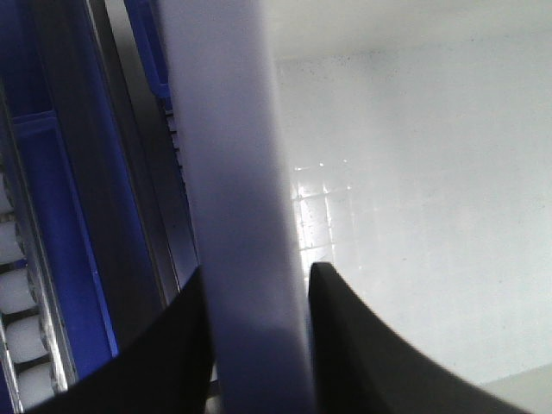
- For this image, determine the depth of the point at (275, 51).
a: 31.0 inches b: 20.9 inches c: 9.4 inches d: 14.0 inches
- c
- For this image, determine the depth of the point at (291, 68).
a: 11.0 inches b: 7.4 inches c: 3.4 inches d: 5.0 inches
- a
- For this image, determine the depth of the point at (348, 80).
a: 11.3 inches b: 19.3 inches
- a
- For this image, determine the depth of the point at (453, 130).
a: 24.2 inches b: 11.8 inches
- b
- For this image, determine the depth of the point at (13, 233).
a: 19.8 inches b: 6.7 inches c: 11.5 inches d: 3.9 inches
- c
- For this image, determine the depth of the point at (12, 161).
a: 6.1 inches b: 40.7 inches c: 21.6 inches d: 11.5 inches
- d
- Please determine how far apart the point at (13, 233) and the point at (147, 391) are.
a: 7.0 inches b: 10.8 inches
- b
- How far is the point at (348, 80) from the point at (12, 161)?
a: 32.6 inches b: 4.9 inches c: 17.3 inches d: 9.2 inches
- d
